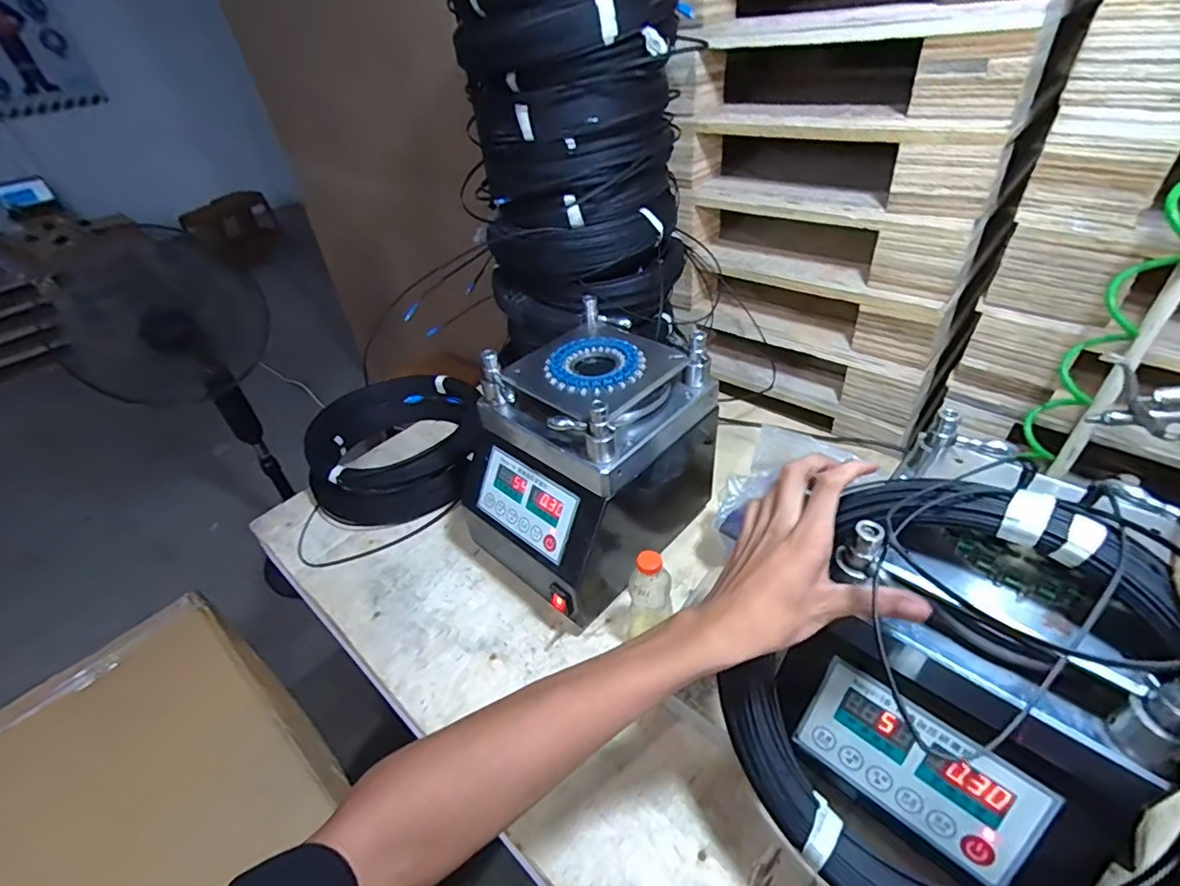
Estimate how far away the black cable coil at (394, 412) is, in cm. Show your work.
Edges: (303, 438), (480, 437)
Physical size ~ 30.4 cm
Size in pixels = sqrt((480 - 303)**2 + (438 - 437)**2) = 177 px
Focal length ~ 540 px
Depth = focal length * physical size / size in pixels = 540 * 30.4 / 177 = 92.7 cm
